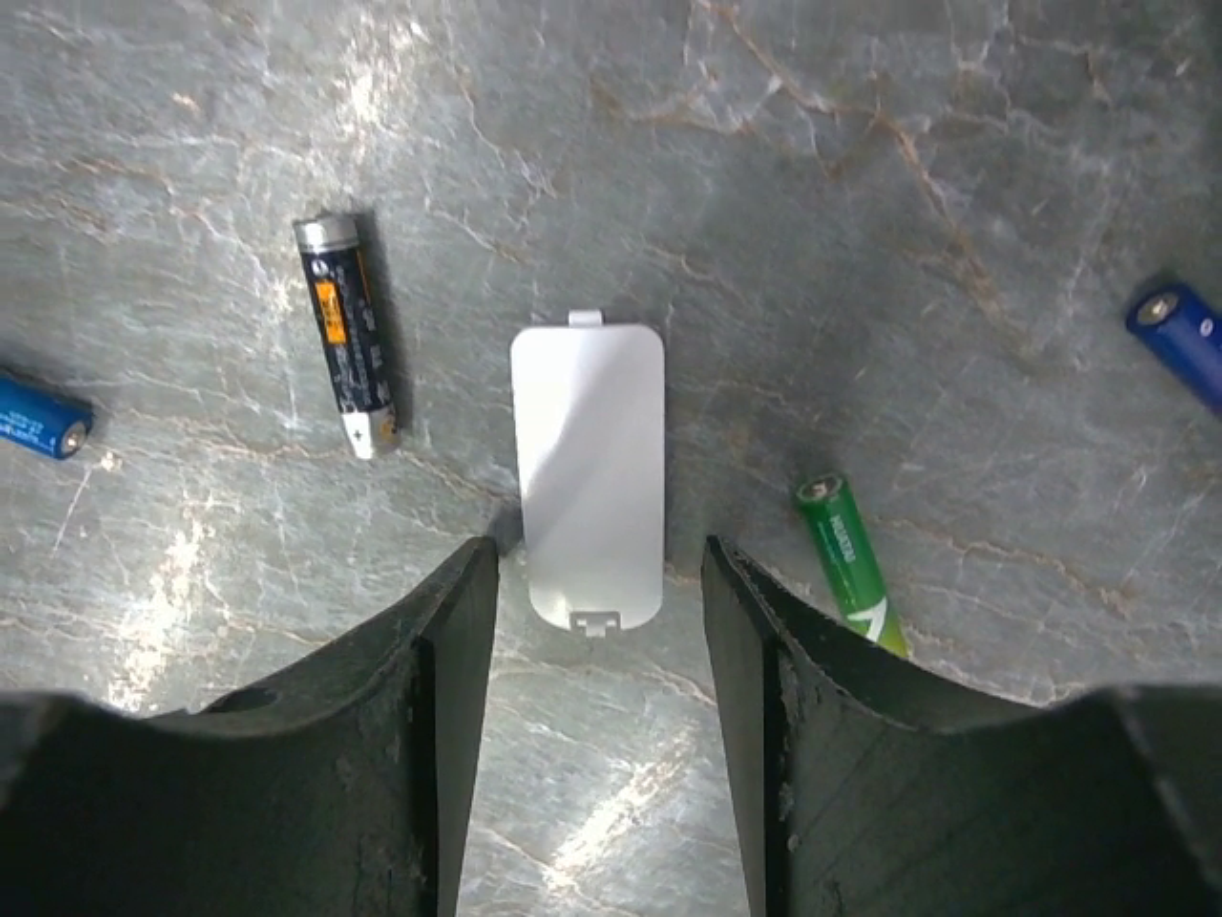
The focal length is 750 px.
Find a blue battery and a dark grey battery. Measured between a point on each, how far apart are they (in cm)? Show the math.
Blue battery: pixel (1173, 319), depth ≈ 11.9 cm
Dark grey battery: pixel (329, 243), depth ≈ 12.0 cm
Gap in the image plane ≈ 13.7 cm
Depth gap = 12.0 - 11.9 = 0.1 cm
Total distance = sqrt(gap in the image plane^2 + depth gap^2) = sqrt(13.7^2 + 0.1^2) = 13.7 cm
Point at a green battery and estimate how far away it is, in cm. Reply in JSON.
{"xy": [825, 501], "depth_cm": 13.6}
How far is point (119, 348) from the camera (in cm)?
14.0
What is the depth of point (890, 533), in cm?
14.8
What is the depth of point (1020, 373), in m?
0.133
